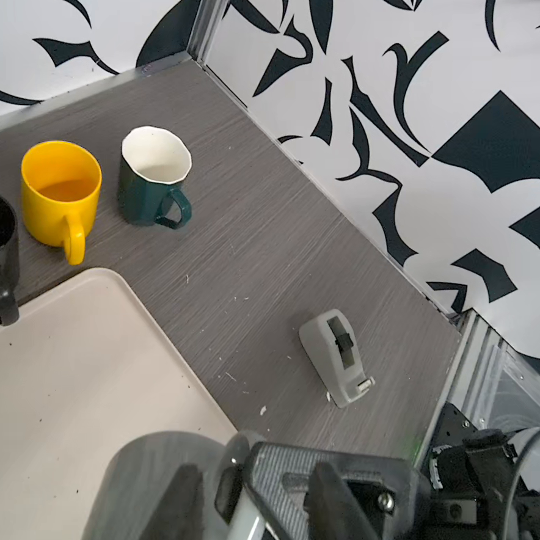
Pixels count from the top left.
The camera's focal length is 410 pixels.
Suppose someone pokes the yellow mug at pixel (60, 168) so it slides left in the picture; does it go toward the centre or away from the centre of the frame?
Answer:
away from the centre
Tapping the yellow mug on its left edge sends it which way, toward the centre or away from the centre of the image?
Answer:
toward the centre
